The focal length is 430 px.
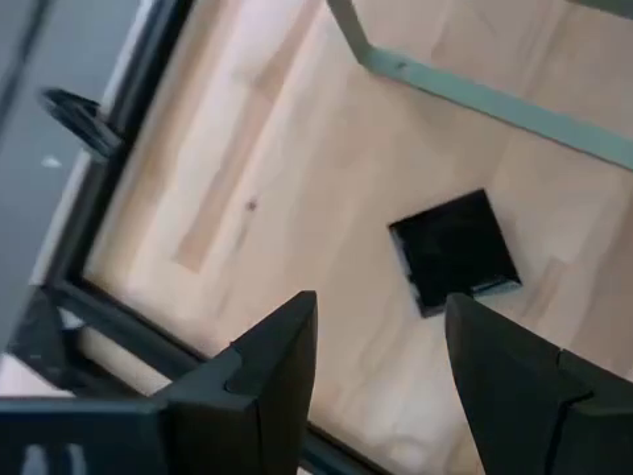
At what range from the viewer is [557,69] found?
25.0 centimetres

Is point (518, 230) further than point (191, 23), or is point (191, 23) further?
point (191, 23)

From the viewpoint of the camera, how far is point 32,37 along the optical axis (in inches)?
57.30

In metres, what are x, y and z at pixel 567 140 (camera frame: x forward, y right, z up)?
(0.247, 0.153, 0.059)

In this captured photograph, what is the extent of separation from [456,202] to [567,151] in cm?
7.4

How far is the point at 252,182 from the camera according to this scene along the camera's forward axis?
0.315 meters

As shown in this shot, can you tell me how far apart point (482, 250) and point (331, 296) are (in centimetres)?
10.5

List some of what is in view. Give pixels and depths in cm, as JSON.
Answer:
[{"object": "small glossy black square dish", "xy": [455, 248], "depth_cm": 25.6}]

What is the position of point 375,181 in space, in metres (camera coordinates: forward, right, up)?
(0.286, 0.040, 0.038)

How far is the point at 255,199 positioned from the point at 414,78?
13.9cm

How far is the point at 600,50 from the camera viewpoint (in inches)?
9.56

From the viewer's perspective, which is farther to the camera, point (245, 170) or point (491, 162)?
point (245, 170)

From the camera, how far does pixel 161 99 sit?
33.7 centimetres

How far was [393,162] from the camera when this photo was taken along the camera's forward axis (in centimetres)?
28.2

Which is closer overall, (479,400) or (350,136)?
(479,400)

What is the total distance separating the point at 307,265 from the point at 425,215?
0.090 meters

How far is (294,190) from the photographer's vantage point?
0.305 metres

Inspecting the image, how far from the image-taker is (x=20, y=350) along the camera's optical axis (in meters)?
0.351
